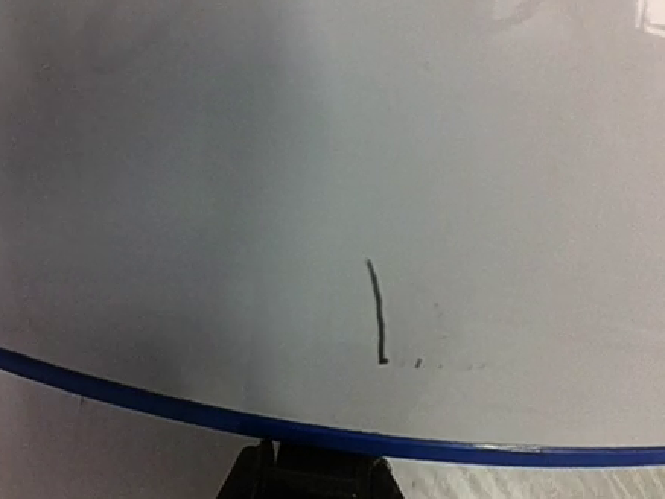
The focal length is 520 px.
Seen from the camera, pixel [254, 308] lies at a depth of 0.116 meters.
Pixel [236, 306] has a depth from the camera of 0.116 meters.
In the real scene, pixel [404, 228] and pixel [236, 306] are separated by 0.043 meters, point to point.
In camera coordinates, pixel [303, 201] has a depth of 0.124 meters.
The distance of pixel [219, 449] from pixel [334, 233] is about 0.056 meters.
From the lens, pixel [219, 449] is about 0.105 meters away.
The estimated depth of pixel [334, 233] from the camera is 0.121 meters.
